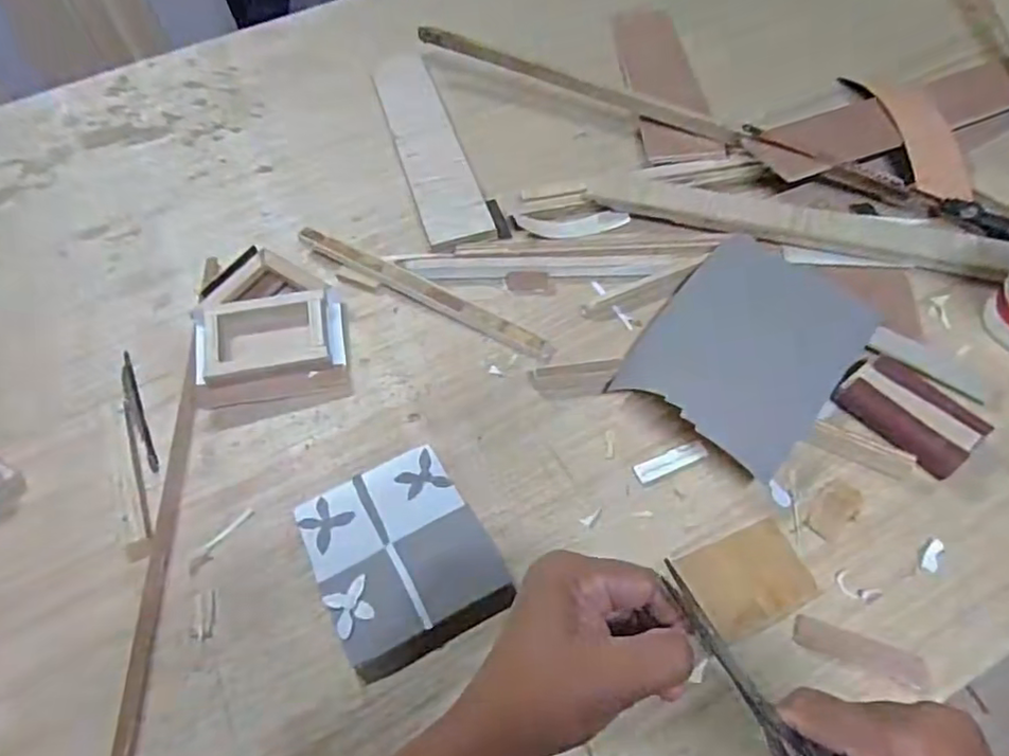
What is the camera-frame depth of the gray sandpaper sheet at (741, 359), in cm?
59.6
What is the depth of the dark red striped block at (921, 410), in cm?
53.6
